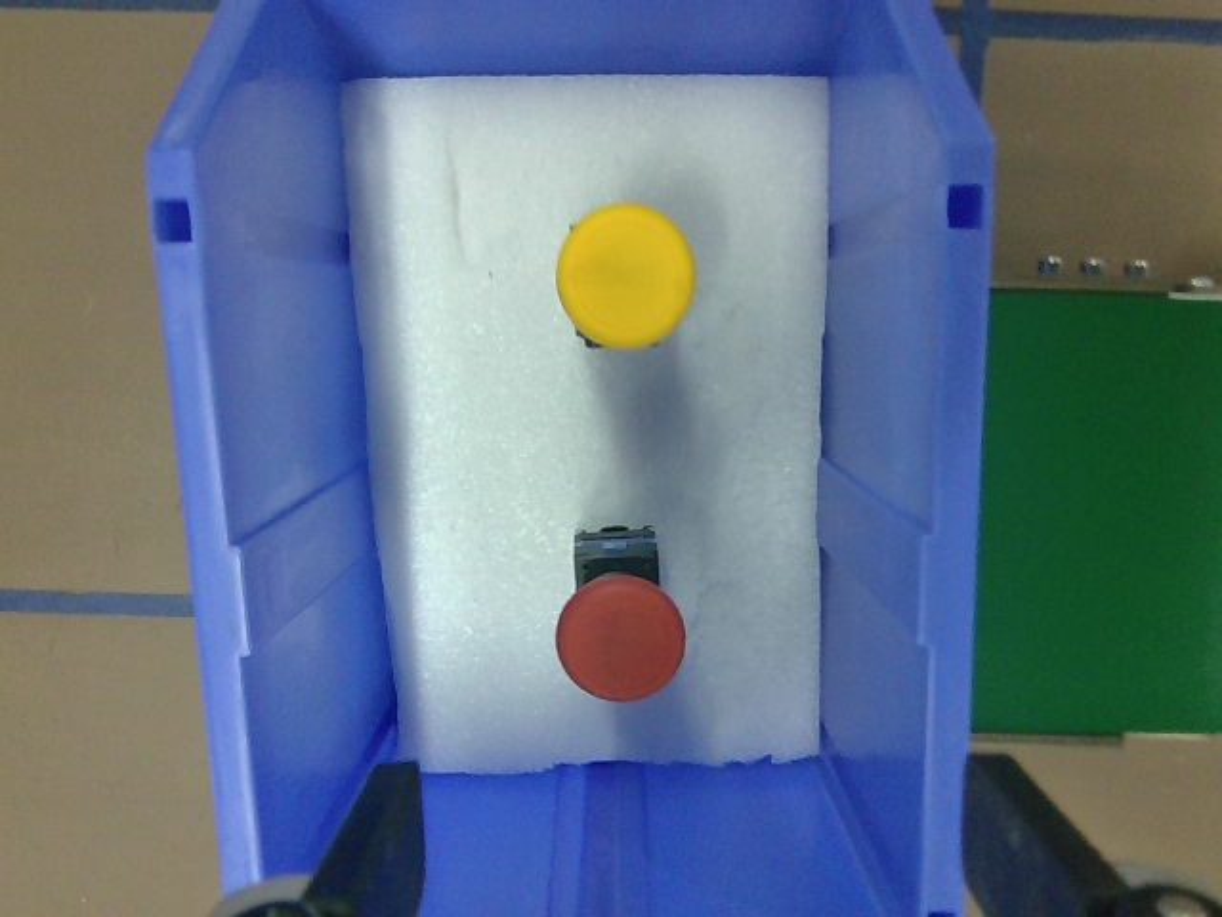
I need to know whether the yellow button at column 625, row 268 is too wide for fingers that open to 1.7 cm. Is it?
yep
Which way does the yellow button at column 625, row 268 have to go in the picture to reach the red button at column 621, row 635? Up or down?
down
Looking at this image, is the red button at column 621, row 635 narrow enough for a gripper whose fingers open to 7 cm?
yep
